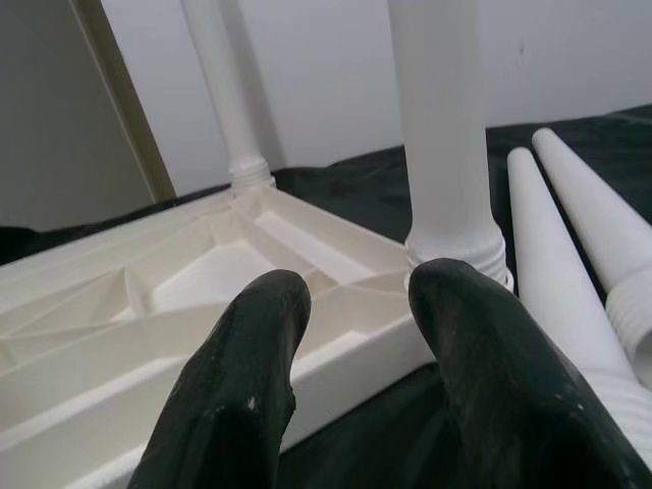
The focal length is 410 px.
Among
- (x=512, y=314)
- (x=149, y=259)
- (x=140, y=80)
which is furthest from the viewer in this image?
(x=140, y=80)

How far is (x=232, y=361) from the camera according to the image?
0.065m

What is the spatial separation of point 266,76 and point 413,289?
0.460 meters

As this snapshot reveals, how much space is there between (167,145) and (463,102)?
0.447m

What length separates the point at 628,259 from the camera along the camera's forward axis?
0.170 m

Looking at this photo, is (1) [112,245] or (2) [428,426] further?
(1) [112,245]

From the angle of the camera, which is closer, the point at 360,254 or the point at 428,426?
the point at 428,426

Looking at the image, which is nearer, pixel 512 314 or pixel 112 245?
pixel 512 314

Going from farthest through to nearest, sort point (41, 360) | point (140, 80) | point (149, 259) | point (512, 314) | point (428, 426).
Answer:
1. point (140, 80)
2. point (149, 259)
3. point (41, 360)
4. point (428, 426)
5. point (512, 314)

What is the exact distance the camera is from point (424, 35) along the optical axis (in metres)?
0.175

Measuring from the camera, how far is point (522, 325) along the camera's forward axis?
67 millimetres

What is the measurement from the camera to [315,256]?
0.973ft

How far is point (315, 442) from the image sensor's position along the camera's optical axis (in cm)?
16.8

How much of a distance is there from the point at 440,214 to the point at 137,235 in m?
0.309

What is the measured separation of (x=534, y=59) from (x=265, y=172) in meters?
0.345

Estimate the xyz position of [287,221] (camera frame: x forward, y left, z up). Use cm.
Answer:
(36.7, 3.5, 1.6)

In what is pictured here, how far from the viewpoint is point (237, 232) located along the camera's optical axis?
1.202ft

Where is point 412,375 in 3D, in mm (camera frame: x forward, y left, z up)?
(188, -39, -62)

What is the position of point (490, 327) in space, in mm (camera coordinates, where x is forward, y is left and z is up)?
(67, -27, -14)

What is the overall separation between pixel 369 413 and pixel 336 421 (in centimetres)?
1.4

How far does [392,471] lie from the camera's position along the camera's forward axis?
0.480ft

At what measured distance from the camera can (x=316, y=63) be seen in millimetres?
491

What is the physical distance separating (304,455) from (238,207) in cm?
28.3
